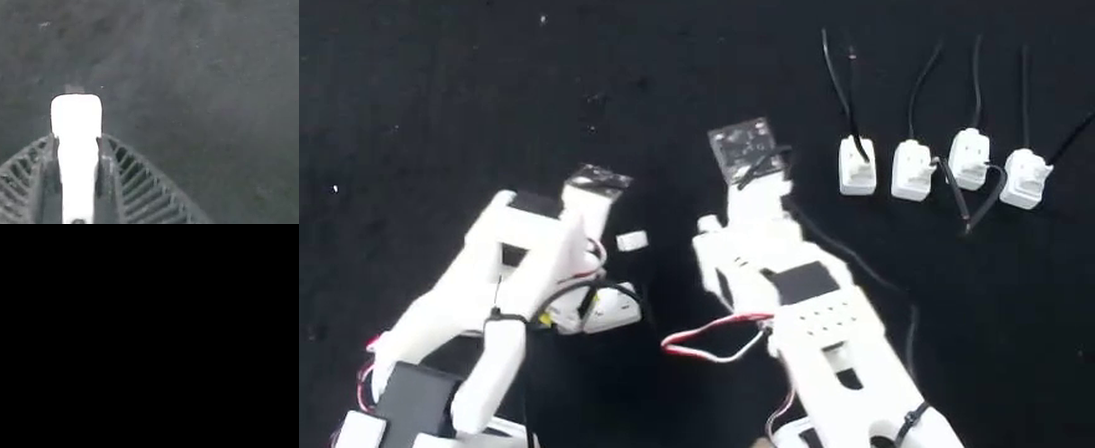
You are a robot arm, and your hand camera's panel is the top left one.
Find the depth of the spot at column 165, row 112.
0.17 meters
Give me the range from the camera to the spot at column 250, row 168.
0.17 meters
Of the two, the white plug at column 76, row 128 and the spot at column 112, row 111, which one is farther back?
the spot at column 112, row 111
